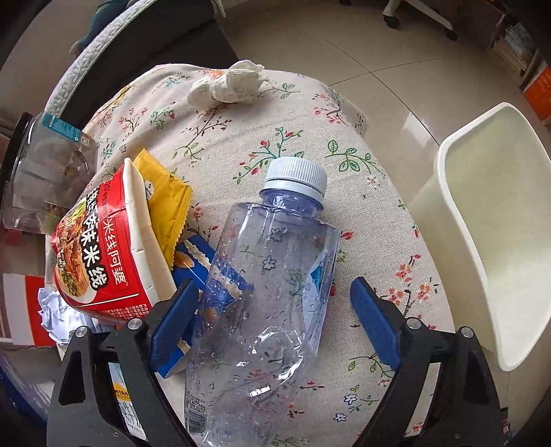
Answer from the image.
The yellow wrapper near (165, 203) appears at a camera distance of 0.13 metres.
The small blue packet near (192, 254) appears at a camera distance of 0.13 metres.
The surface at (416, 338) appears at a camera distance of 0.06 metres.
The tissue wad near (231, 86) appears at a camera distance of 0.13 metres.
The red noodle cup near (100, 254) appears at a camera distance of 0.09 metres.
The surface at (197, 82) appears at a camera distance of 0.15 metres.
